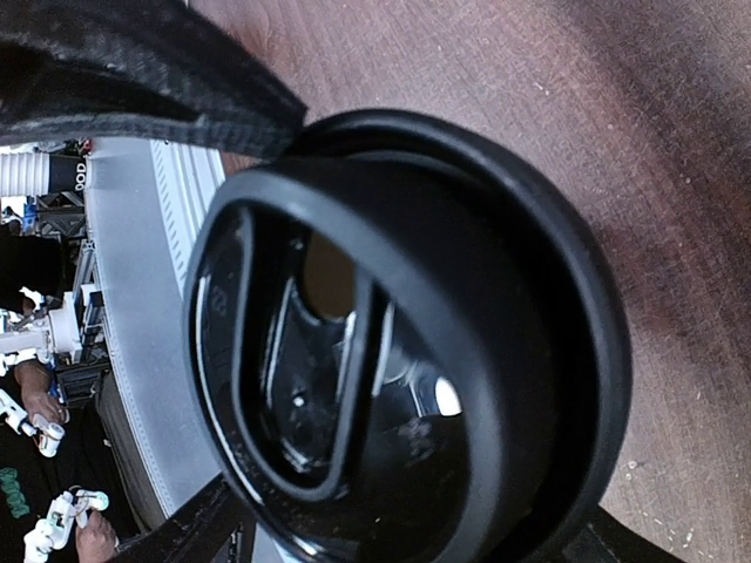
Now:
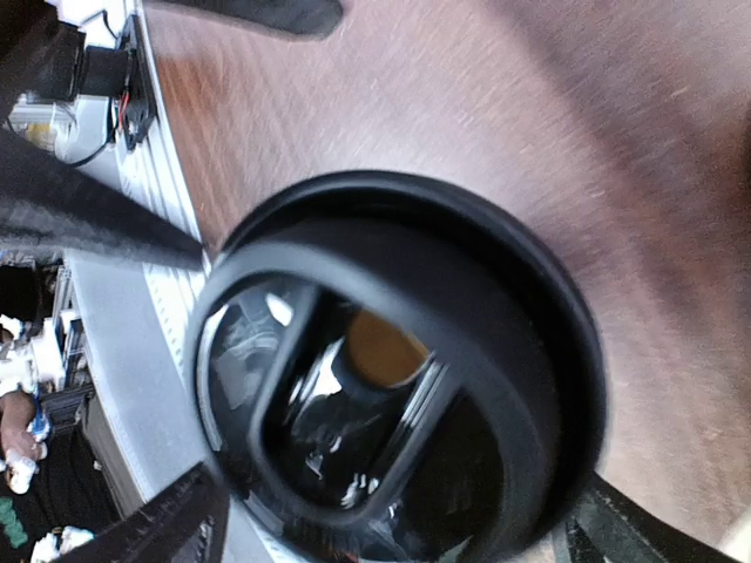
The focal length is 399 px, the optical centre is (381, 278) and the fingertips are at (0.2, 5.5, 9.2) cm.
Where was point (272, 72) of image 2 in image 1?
[324, 33]
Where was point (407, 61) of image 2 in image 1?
[481, 22]
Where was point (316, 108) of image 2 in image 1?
[372, 71]
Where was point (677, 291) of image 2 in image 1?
out of view
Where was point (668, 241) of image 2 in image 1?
out of view
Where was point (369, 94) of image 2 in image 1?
[435, 56]
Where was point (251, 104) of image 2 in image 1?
[299, 67]
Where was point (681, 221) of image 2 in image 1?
out of view
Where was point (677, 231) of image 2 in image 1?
out of view
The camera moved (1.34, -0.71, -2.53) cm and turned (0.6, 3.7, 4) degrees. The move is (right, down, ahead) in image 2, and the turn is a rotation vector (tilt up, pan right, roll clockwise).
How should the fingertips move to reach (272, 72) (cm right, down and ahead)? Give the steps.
Match in image 1: (324, 33)
Lens distortion: too large to triangulate
Estimated depth ≈ 22.9 cm
Right of the camera ≈ -7.1 cm
Down from the camera ≈ -13.4 cm
From the fingertips = (right, down, depth) − fingertips = (-7.1, -13.4, 22.9) − (0.2, 5.5, 9.2) = (-7.3, -18.9, 13.7) cm
Is that point where the fingertips would close? no
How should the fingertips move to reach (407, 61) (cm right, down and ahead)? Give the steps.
Match in image 1: (481, 22)
Lens distortion: too large to triangulate
Estimated depth ≈ 17.6 cm
Right of the camera ≈ 1.3 cm
Down from the camera ≈ -10.7 cm
From the fingertips = (right, down, depth) − fingertips = (1.3, -10.7, 17.6) − (0.2, 5.5, 9.2) = (1.1, -16.2, 8.4) cm
Is that point where the fingertips would close? no
